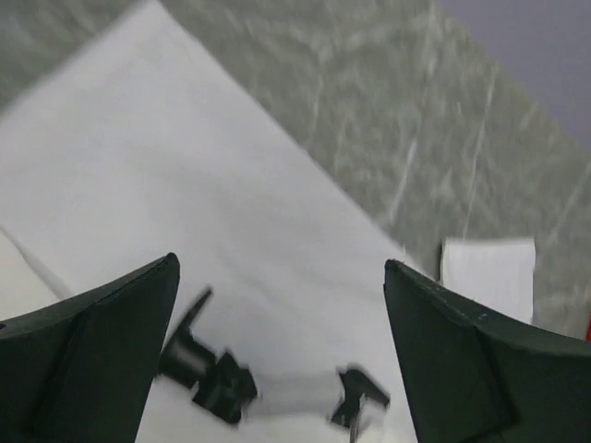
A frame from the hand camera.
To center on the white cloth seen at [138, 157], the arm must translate left.
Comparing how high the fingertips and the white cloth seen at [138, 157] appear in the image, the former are lower.
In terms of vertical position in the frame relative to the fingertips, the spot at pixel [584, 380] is further down.
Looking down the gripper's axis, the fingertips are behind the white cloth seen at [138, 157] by 14.7cm.
